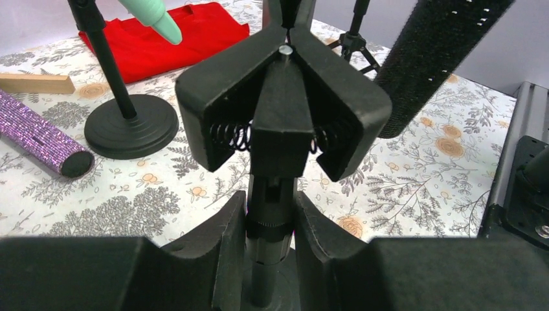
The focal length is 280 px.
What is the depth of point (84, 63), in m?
0.457
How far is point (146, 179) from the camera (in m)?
0.314
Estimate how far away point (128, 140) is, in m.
0.328
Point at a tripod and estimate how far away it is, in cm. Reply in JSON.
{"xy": [351, 41], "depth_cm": 40.8}
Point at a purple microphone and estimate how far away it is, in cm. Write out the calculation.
Pixel: (59, 152)
Edge pixels: (29, 152), (49, 123)
Apparent size = sqrt((49 - 29)^2 + (152 - 123)^2) = 35 px
Physical size ≈ 3.7 cm
Distance from the camera = focal length * physical size / apparent size = 280 * 3.7 / 35 = 29.6 cm
